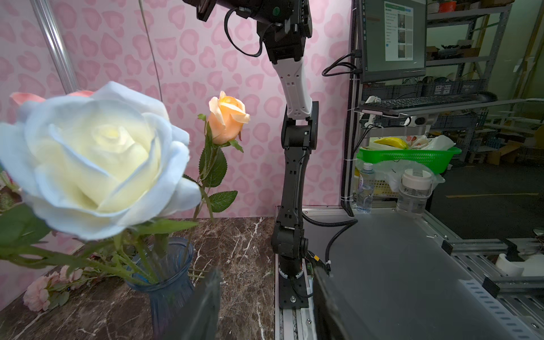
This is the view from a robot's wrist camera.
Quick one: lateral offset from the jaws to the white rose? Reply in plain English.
About 8.1 cm left, I think.
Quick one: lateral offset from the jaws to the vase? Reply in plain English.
About 15.1 cm left, I think.
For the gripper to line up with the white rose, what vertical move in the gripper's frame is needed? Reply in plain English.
Approximately 5.2 cm up.
